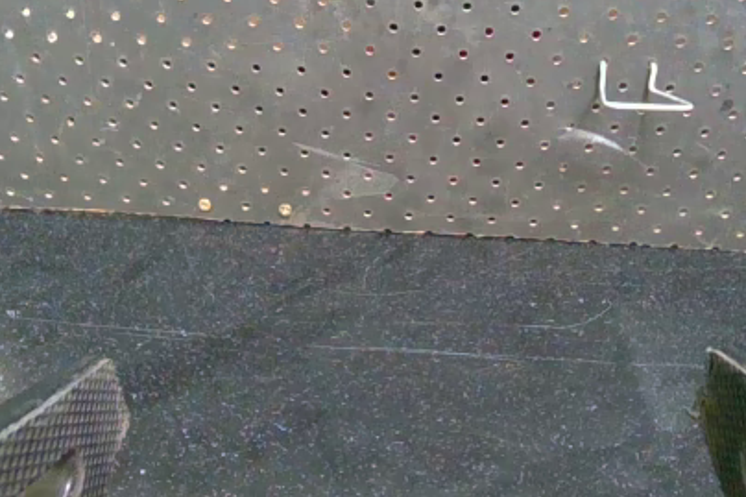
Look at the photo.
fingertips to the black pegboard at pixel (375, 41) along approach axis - 25 centimeters
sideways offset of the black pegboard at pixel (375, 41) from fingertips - left: 3 centimeters
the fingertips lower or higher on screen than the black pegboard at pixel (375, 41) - lower
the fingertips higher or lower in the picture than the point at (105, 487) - higher
